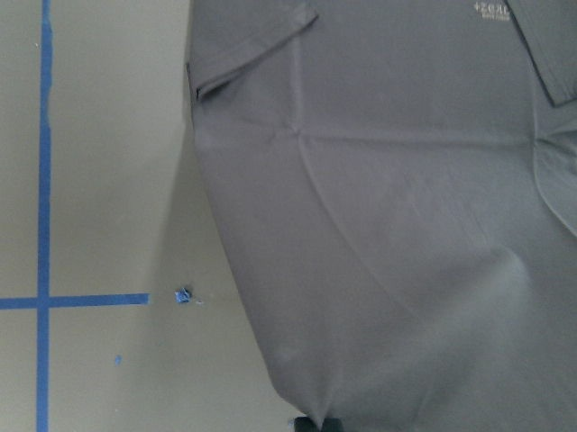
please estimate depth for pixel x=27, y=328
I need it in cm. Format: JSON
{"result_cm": 37}
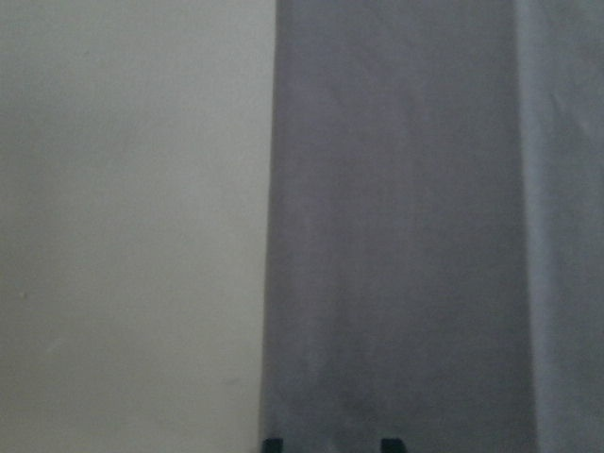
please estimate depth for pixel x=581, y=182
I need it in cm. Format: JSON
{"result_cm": 19}
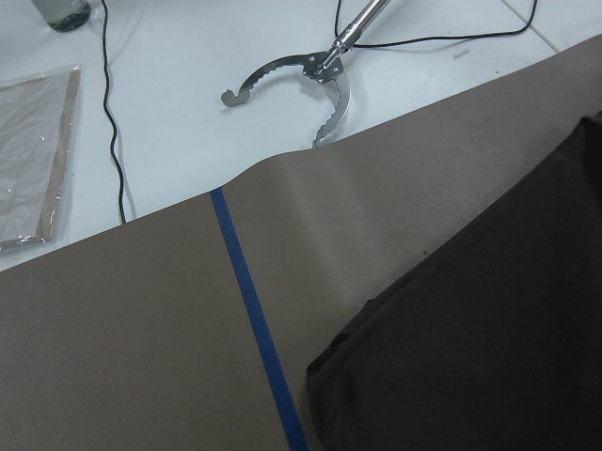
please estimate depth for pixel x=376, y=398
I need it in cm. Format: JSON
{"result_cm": 25}
